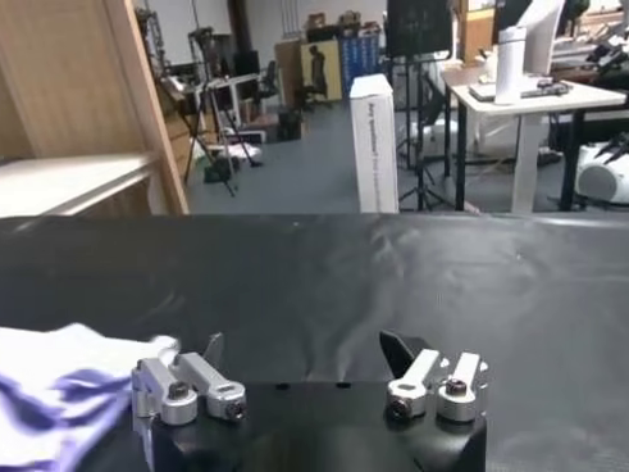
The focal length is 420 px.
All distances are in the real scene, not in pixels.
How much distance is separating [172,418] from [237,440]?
0.079 ft

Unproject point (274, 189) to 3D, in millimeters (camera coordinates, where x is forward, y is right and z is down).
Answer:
(3516, -338, -389)

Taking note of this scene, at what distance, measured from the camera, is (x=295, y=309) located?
1.373 feet

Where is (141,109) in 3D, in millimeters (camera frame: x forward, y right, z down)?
(1440, -608, -443)

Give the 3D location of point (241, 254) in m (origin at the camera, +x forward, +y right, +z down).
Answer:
(0.545, -0.096, 0.024)

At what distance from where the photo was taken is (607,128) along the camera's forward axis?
126.06 inches

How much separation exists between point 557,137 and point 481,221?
10.805 feet

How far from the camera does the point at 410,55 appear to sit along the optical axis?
2.10 metres

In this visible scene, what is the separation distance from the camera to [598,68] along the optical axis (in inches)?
87.71

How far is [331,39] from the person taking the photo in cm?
605.9

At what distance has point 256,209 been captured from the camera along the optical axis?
10.195 feet

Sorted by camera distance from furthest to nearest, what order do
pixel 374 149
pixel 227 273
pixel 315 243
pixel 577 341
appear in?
1. pixel 374 149
2. pixel 315 243
3. pixel 227 273
4. pixel 577 341

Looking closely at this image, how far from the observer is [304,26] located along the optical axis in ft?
19.58

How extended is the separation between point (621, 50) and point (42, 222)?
2.59m

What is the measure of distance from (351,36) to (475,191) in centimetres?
412.3

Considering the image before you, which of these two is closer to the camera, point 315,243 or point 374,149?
point 315,243

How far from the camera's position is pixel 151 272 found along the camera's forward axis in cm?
52.6

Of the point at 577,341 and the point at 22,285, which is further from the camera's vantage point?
the point at 22,285

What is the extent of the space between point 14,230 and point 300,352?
67.5 cm

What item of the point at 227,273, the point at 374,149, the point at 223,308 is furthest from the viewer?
the point at 374,149

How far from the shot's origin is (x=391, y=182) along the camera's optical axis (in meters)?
1.25

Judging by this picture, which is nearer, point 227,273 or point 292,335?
point 292,335

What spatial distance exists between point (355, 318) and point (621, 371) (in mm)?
199
